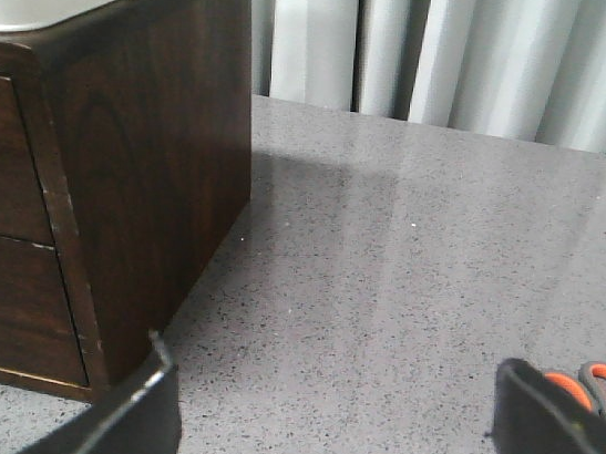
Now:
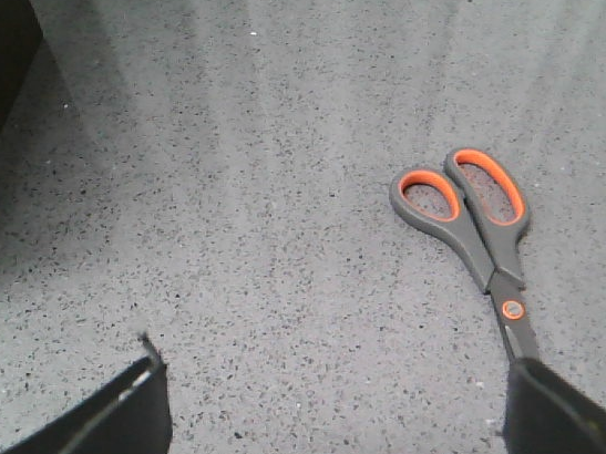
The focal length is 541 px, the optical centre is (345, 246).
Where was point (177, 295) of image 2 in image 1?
[327, 434]
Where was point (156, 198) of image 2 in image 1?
[320, 344]
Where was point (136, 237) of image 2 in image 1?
[299, 374]
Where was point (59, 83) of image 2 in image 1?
[257, 235]
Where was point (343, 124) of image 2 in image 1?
[485, 315]
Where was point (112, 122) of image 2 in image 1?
[293, 273]
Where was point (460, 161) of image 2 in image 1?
[595, 373]
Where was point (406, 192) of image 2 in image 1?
hidden
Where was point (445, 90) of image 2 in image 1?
[581, 305]
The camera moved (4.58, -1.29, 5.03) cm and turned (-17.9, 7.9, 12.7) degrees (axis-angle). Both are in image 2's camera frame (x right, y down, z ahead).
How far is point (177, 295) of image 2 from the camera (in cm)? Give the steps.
In image 1: (327, 434)
Lens distortion: small
With the camera's turn undone = (327, 434) rotated by (17.9, -7.9, -12.7) degrees = (277, 267)
Disparity in x = 277 - 177 = 100 px
Pixels from centre = 277 - 345 = -68 px
Depth = (focal length * move right - pixels from centre * move ahead) / disparity = (541 * 4.58 - (-68) * 5.03) / 100 = (2477.78 - (-342.04)) / 100 = 2819.82 / 100 = 28.2 cm
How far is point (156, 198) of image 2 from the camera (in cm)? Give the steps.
In image 1: (320, 344)
Lens distortion: small
With the camera's turn undone = (320, 344) rotated by (17.9, -7.9, -12.7) degrees = (248, 186)
Disparity in x = 248 - 156 = 92 px
Pixels from centre = 248 - 345 = -97 px
Depth = (focal length * move right - pixels from centre * move ahead) / disparity = (541 * 4.58 - (-97) * 5.03) / 92 = (2477.78 - (-487.91)) / 92 = 2965.69 / 92 = 32.2 cm
